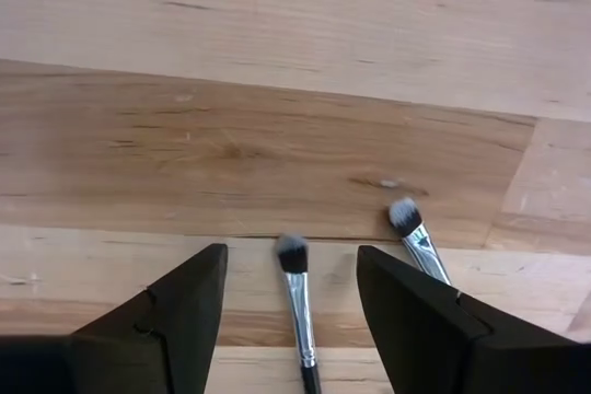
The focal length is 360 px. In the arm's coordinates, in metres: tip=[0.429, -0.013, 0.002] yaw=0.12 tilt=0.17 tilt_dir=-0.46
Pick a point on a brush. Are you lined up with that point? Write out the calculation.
Brush: at (291, 245)
Going straight down, the gripper lands at: (289, 263)
Error right in the image ≈ -0.001 m
Error up in the image ≈ 0.010 m
Image right, in the arm's axes = (cos(yaw), sin(yaw)) = (cos(0.12), sin(0.12)) = (0.993, 0.120)
Image up, in the arm's axes = (-sin(yaw), cos(yaw)) = (-0.120, 0.993)
Move = error right × image right + error up × image up = -0.001 × (0.993, 0.120) + 0.010 × (-0.120, 0.993) = (-0.002, 0.010) m
Target = tip + move = (0.429, -0.013) + (-0.002, 0.010) = (0.427, -0.003) m
Distance to move = √((-0.002)² + 0.010²) = 0.010 m
Lined up (within 0.02 m)? 0.010 < 0.02, so yes
